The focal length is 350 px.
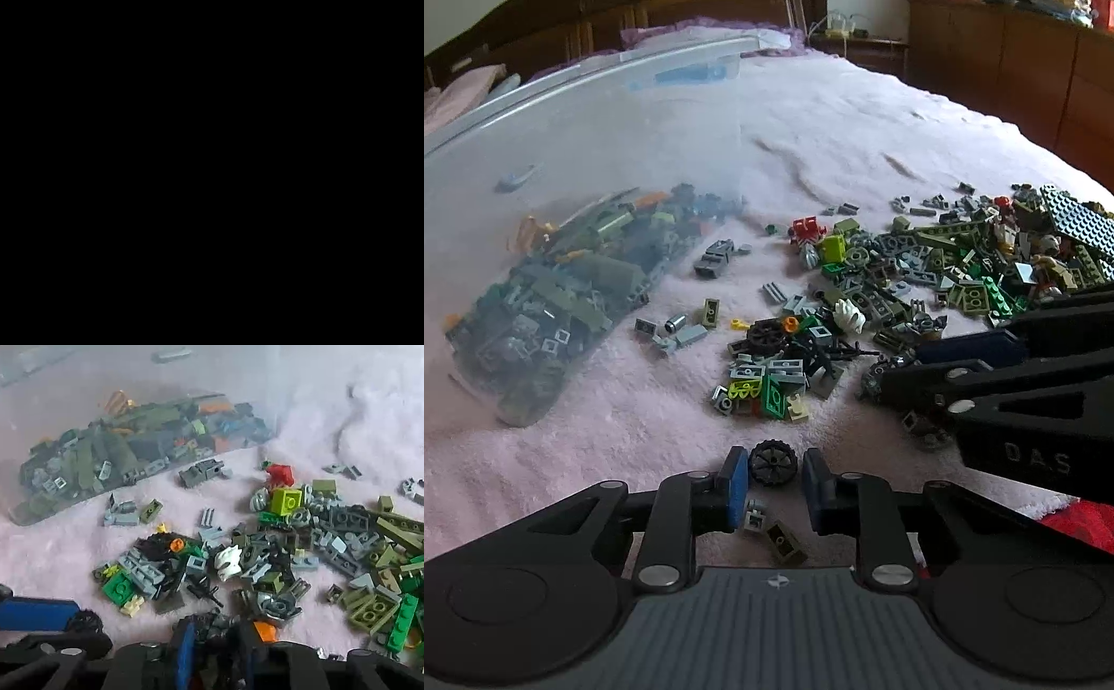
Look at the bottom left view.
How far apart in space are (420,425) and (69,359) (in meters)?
0.324

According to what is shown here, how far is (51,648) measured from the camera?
0.139m

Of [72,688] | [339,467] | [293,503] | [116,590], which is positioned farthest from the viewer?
[339,467]

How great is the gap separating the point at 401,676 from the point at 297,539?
5.23 inches

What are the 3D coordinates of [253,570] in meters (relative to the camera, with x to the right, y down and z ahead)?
(0.022, 0.028, 0.192)

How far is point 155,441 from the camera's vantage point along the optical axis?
275mm

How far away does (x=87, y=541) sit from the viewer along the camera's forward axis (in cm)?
24.1

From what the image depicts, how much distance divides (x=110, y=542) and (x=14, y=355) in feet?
0.464

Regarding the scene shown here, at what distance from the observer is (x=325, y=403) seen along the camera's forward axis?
0.368 metres

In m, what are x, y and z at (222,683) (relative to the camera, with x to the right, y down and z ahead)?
(0.004, 0.068, 0.137)

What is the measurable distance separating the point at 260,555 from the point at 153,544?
67 mm

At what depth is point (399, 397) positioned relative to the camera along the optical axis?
375 mm

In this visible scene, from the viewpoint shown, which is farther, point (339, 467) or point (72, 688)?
point (339, 467)

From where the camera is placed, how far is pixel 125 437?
0.262m

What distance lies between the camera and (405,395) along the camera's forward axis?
1.245 feet

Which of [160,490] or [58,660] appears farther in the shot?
[160,490]

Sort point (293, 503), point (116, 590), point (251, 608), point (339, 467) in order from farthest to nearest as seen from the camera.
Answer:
point (339, 467)
point (293, 503)
point (116, 590)
point (251, 608)

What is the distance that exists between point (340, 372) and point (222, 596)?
0.398 meters

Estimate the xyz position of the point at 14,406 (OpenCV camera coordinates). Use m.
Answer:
(-0.133, -0.077, 0.209)

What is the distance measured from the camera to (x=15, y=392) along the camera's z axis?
0.663 ft

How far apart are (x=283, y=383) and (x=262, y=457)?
186 millimetres

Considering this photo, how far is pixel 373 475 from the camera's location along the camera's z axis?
25.6 cm

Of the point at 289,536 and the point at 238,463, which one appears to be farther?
the point at 238,463
